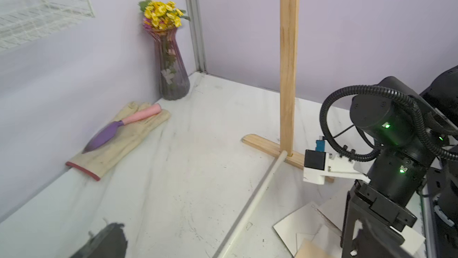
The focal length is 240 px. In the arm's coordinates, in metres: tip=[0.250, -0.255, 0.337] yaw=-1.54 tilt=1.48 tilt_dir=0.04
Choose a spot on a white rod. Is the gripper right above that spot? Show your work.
White rod: at (262, 188)
Spot straight below the gripper: below the picture
Error right in the picture ~ 0.023 m
Error up in the picture ~ 0.258 m
Picture right, in the arm's axes = (cos(yaw), sin(yaw)) = (cos(-1.54), sin(-1.54)) = (0.031, -1.000)
Picture up, in the arm's axes = (-sin(yaw), cos(yaw)) = (1.000, 0.031)
Move = error right * picture right + error up * picture up = 0.023 * (0.031, -1.000) + 0.258 * (1.000, 0.031) = (0.259, -0.015) m
Target = tip + move = (0.250, -0.255) + (0.259, -0.015) = (0.509, -0.270) m
Distance to move = sqrt(0.259**2 + (-0.015)**2) = 0.259 m
Lined up (within 0.02 m)? 0.259 >= 0.02, so no
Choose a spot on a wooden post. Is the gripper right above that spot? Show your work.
Wooden post: at (288, 15)
Spot straight below the gripper: below the picture
Error right in the picture ~ 0.070 m
Error up in the picture ~ 0.339 m
Picture right, in the arm's axes = (cos(yaw), sin(yaw)) = (cos(-1.54), sin(-1.54)) = (0.031, -1.000)
Picture up, in the arm's axes = (-sin(yaw), cos(yaw)) = (1.000, 0.031)
Move = error right * picture right + error up * picture up = 0.070 * (0.031, -1.000) + 0.339 * (1.000, 0.031) = (0.341, -0.059) m
Target = tip + move = (0.250, -0.255) + (0.341, -0.059) = (0.591, -0.314) m
Distance to move = sqrt(0.341**2 + (-0.059)**2) = 0.346 m
Lined up (within 0.02 m)? 0.346 >= 0.02, so no
